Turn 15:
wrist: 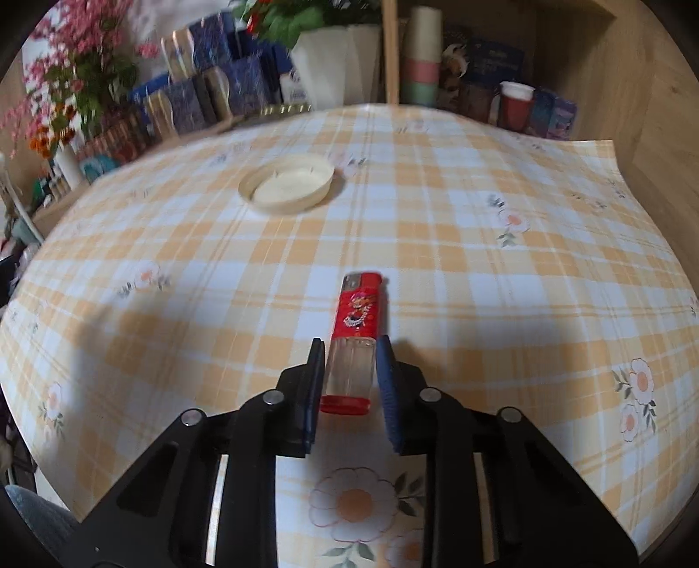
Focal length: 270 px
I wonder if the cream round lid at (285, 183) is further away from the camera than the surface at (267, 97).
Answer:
no
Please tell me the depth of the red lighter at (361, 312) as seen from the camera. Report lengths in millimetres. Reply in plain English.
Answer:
It's 142 mm away.
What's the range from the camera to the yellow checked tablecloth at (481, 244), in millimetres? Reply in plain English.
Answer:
Approximately 183 mm.
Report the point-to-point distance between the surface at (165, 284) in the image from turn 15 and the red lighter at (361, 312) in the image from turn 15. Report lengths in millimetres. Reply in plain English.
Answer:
My estimate is 158 mm.
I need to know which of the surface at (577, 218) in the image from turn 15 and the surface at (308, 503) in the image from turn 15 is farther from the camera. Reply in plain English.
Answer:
The surface at (577, 218) in the image from turn 15 is the farther one.
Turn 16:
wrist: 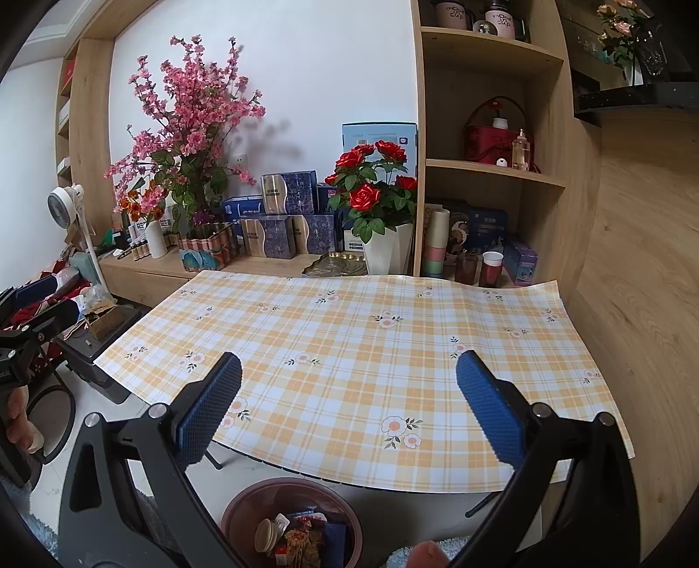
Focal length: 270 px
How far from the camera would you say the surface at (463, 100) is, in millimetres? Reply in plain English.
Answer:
I'd estimate 741 mm.
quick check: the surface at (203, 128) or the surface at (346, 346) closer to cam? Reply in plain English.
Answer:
The surface at (346, 346), it seems.
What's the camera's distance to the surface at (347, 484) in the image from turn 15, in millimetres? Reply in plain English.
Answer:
It's roughly 95 mm from the lens.
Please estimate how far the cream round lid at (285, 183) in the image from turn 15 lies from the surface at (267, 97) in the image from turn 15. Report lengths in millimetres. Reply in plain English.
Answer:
My estimate is 502 mm.
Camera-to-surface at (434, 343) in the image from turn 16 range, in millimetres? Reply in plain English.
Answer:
Around 537 mm.
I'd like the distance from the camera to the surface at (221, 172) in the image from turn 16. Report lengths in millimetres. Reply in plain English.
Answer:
The camera is 1057 mm from the surface at (221, 172) in the image from turn 16.
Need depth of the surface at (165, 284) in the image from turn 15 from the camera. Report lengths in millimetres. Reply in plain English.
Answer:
The depth is 178 mm.
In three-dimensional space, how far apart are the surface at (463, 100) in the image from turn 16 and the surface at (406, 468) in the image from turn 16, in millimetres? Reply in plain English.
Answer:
Close to 1056 mm.
